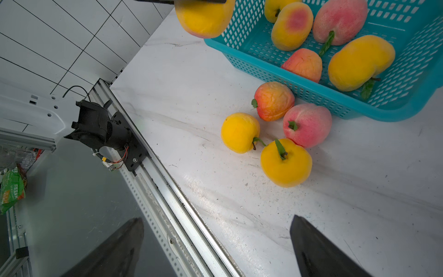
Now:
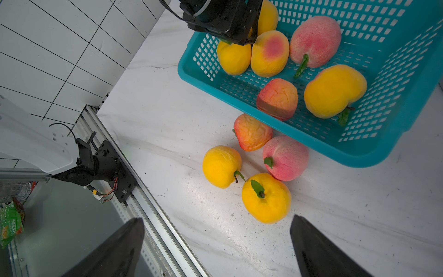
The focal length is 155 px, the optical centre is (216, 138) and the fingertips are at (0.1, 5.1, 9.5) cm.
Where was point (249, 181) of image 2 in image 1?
[270, 144]
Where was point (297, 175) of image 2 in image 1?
[320, 140]
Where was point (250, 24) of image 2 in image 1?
out of view
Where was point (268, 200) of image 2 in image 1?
[290, 161]
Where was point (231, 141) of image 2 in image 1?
[249, 111]
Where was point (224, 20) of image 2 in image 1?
out of view
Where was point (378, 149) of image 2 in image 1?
[410, 105]
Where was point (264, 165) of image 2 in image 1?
[283, 135]
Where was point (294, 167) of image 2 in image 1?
[318, 129]
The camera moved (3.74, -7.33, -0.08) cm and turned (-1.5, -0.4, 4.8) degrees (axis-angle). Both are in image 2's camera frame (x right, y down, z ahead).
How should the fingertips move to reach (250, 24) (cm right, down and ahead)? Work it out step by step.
In image 1: out of view, so can't triangulate
Estimated depth ≈ 23.7 cm
Right of the camera ≈ 5.3 cm
Down from the camera ≈ -16.2 cm
From the fingertips = (right, down, depth) − fingertips = (5.3, -16.2, 23.7) − (0.1, 5.1, 9.5) = (5.2, -21.3, 14.2) cm
Would closing now pinch that exact spot? no
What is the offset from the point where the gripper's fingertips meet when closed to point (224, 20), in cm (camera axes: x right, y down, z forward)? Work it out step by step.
In image 1: out of view, so can't triangulate
Estimated depth ≈ 23.1 cm
Right of the camera ≈ 1.2 cm
Down from the camera ≈ -16.3 cm
From the fingertips = (right, down, depth) − fingertips = (1.2, -16.3, 23.1) − (0.1, 5.1, 9.5) = (1.1, -21.4, 13.6) cm
Would closing now pinch that exact spot? no
